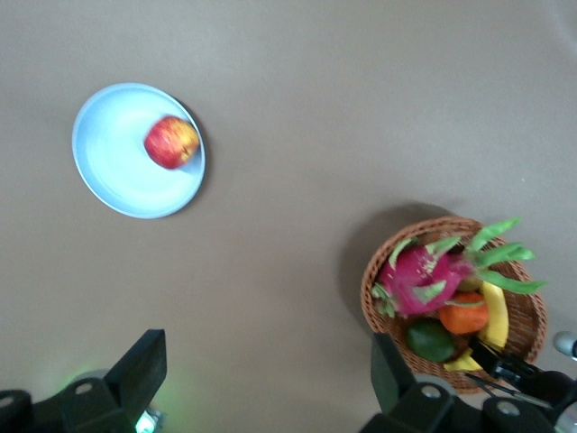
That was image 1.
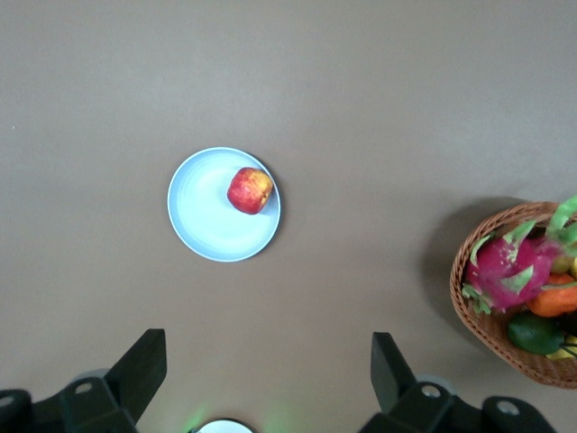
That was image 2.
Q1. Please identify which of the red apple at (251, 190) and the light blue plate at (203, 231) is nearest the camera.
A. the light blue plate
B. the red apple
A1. B

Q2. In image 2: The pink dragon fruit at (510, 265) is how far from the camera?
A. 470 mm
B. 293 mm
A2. A

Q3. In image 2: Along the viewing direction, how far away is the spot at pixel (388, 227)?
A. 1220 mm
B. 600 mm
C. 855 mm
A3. B

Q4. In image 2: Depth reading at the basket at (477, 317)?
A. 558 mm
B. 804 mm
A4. A

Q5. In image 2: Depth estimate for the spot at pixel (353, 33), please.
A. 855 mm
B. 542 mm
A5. B

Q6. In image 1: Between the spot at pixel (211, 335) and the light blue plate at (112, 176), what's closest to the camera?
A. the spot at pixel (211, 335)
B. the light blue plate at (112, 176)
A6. B

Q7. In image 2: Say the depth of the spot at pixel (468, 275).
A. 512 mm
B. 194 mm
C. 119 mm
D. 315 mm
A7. A

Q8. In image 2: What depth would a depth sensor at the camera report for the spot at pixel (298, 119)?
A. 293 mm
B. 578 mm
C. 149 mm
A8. B

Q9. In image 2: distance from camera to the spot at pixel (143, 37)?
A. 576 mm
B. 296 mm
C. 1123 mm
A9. A

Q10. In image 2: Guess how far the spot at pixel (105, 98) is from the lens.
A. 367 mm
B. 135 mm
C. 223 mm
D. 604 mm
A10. D

